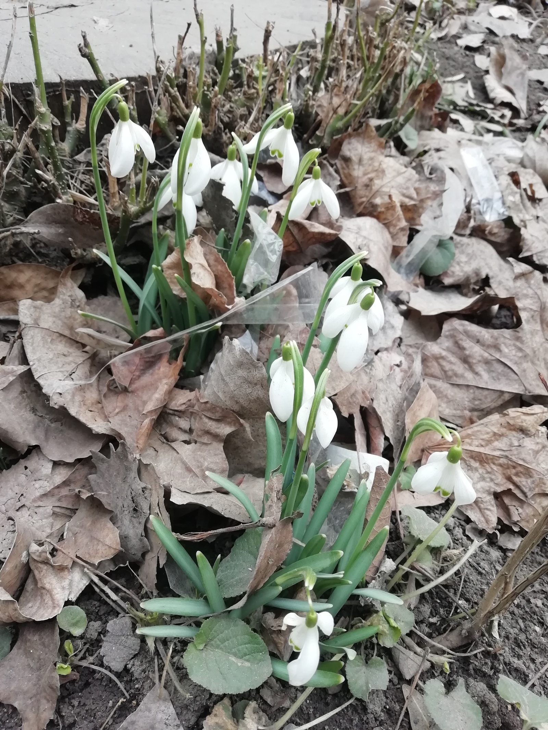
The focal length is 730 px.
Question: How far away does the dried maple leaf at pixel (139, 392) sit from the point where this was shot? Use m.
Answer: Approximately 0.418 m.

